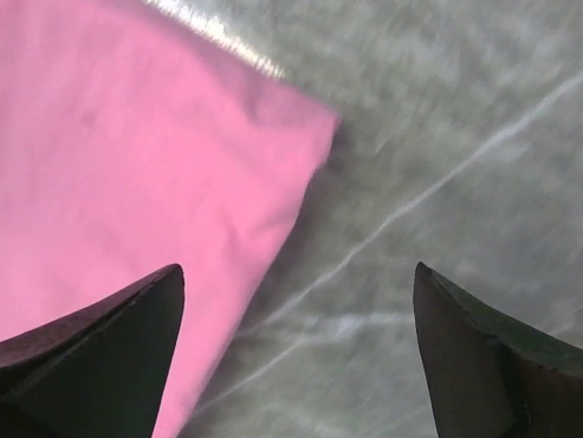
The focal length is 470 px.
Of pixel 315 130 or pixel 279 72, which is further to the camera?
pixel 279 72

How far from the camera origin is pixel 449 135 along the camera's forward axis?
214 millimetres

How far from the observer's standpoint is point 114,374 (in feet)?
0.328

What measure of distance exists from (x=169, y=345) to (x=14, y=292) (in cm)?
13.9

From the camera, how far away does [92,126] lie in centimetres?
21.6

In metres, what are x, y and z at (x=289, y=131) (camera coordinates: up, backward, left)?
(0.035, -0.189, 0.001)

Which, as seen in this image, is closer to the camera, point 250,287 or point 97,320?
point 97,320

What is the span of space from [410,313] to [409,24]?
5.42 inches

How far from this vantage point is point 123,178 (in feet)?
0.717

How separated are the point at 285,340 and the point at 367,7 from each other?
166 mm

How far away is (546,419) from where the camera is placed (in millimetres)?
62

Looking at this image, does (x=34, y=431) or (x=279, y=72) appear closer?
(x=34, y=431)

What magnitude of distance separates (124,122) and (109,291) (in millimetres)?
79

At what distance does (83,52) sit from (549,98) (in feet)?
0.698

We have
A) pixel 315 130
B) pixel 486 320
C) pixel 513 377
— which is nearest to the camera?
pixel 513 377

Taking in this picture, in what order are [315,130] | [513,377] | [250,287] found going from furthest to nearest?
[250,287] > [315,130] > [513,377]

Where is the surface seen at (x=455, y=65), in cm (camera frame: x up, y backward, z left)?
(7.0, -20.8, -7.5)

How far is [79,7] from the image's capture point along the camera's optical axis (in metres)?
0.212

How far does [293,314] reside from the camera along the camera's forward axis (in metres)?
0.238

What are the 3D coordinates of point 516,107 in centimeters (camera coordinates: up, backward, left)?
(5.1, -20.8, -10.3)

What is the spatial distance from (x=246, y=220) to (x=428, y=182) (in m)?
0.088

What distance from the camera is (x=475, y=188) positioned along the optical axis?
217 mm

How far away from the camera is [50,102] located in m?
0.219
